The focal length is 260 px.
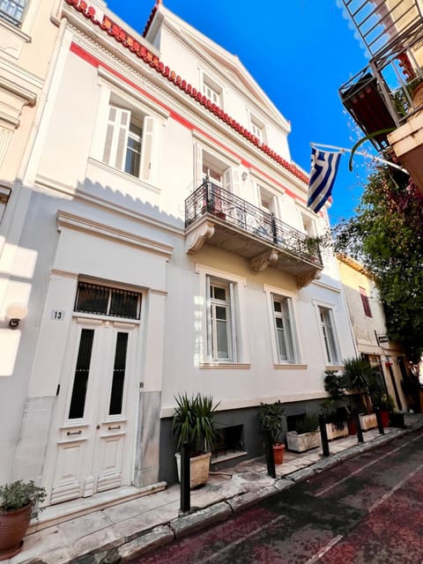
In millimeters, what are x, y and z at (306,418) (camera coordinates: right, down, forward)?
(2689, 3865, 7281)

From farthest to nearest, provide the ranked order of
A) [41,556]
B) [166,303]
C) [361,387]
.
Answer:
[361,387]
[166,303]
[41,556]

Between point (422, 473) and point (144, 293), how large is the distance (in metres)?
6.89

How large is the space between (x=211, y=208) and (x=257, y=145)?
5316mm

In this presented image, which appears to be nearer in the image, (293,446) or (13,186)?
(13,186)

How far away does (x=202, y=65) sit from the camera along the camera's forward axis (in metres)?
10.1

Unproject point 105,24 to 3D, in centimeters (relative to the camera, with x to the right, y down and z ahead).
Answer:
(-292, -710, 706)

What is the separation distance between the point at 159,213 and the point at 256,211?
151 inches

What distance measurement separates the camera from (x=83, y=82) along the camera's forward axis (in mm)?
6285

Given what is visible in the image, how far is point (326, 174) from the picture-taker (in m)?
6.52

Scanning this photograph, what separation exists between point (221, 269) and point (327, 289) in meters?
5.89

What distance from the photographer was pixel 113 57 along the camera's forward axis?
7078 millimetres

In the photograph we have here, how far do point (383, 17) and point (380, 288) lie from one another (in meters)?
9.88

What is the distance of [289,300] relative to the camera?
8938mm

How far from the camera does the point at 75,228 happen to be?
5051mm

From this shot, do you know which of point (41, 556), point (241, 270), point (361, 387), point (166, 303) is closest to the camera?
point (41, 556)

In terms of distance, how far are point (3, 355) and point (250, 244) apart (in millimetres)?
5925

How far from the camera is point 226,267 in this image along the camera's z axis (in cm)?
743

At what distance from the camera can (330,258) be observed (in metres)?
11.9

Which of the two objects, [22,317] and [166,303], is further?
[166,303]

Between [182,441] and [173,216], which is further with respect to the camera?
[173,216]

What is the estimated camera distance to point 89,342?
4.86 meters

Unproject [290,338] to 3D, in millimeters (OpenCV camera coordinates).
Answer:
(2638, 1901, 8578)
